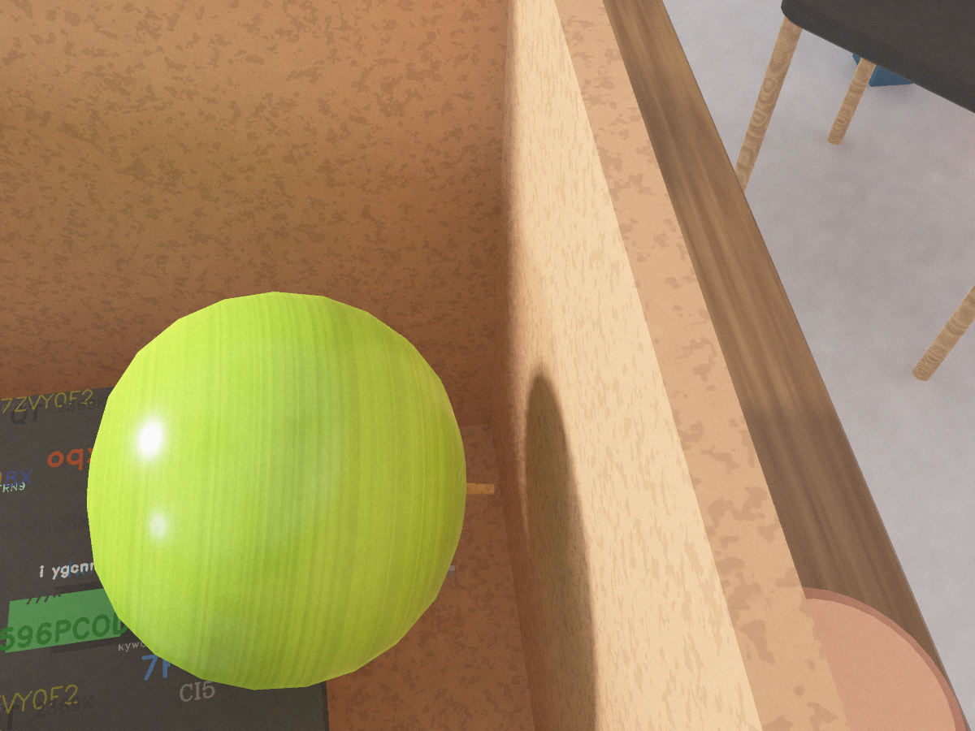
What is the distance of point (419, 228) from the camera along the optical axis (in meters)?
0.26

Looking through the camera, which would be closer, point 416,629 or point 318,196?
point 318,196

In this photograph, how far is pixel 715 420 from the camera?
0.10m

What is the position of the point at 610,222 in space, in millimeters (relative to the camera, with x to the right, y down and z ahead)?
(17, -20, 123)

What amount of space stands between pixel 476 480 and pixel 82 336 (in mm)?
148

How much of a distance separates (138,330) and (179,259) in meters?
0.04

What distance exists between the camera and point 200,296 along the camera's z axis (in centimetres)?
27.1

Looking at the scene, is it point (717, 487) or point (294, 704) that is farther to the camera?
point (294, 704)

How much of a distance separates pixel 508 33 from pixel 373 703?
0.21m

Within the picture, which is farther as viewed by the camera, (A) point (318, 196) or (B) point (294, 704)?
(A) point (318, 196)

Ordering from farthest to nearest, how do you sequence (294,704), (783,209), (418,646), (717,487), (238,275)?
(783,209)
(418,646)
(238,275)
(294,704)
(717,487)

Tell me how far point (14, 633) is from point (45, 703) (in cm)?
1.9

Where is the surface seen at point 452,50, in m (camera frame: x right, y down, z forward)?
(-0.008, -0.076, 0.211)

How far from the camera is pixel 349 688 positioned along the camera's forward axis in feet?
0.96

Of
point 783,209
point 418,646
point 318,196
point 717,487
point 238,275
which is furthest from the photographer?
point 783,209

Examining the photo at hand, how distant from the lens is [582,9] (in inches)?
5.79

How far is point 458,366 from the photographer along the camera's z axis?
319 millimetres

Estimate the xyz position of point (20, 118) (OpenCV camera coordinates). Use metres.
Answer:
(-0.113, -0.060, 0.212)

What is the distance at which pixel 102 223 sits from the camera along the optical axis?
242 millimetres

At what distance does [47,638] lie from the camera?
0.21 metres

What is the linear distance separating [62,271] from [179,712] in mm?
130

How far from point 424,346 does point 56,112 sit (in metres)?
0.14

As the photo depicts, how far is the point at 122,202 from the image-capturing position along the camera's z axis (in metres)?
0.24
